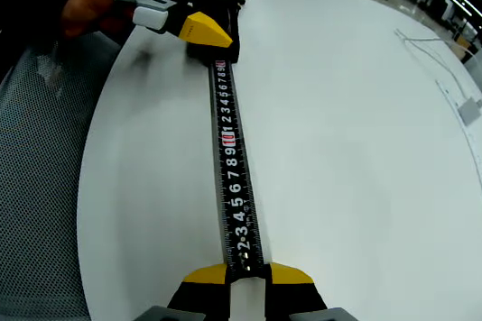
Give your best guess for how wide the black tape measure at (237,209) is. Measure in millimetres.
21mm
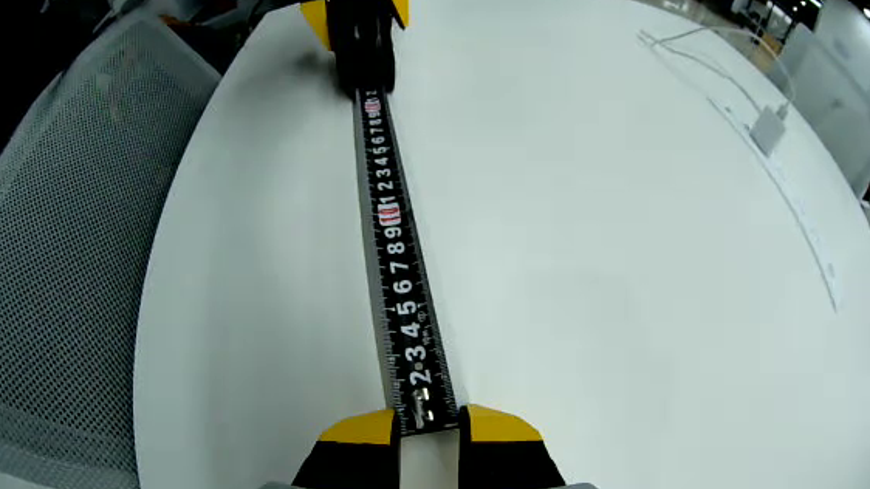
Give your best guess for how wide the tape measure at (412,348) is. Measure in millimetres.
26mm
